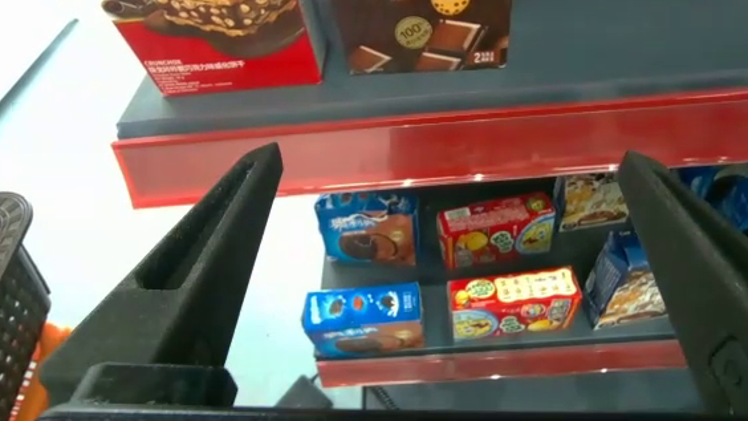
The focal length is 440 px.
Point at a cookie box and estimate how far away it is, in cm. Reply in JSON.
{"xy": [513, 303], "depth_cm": 47.0}
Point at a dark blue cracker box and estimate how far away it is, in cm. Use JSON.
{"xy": [360, 320], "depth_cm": 46.4}
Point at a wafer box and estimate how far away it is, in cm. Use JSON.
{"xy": [207, 3], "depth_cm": 20.1}
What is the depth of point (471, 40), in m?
0.222
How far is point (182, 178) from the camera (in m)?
0.233
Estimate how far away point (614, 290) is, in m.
0.451
